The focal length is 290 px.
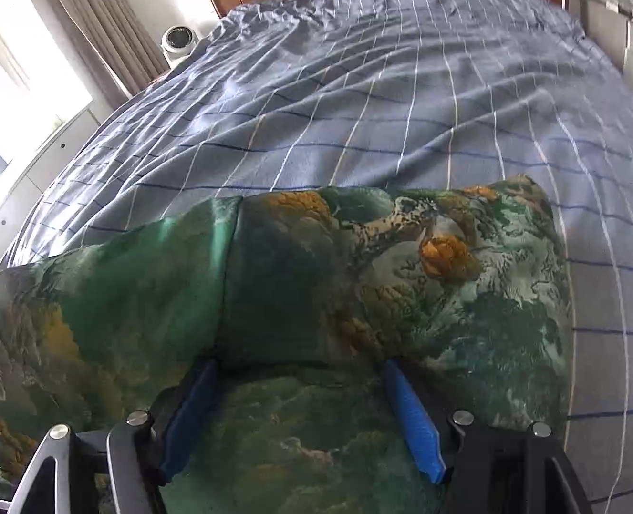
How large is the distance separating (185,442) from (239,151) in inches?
10.66

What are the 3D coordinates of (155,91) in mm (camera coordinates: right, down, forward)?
(-470, -507, 673)

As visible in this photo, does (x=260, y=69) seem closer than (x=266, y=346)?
No

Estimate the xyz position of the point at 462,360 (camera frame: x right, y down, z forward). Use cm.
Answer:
(5.6, 3.8, 9.6)

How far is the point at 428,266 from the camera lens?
0.109 metres

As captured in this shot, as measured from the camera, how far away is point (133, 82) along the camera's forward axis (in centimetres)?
145.2

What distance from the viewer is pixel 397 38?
0.489 m

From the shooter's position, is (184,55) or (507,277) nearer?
(507,277)

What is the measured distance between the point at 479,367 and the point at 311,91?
0.384 meters

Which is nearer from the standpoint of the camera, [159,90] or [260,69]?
[260,69]

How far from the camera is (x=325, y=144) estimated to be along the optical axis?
0.853ft

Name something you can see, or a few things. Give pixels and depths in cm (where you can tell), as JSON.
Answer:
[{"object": "garment", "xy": [399, 284], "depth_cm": 11.0}, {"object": "bright window", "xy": [18, 69]}, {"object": "grey-blue checked cover", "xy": [399, 108], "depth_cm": 28.5}]

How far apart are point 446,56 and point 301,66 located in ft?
0.854

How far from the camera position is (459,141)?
231mm

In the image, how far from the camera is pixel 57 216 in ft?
1.181

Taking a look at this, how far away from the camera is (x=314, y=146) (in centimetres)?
26.1

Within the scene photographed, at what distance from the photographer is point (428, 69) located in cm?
34.9

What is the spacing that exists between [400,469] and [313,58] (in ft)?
1.986
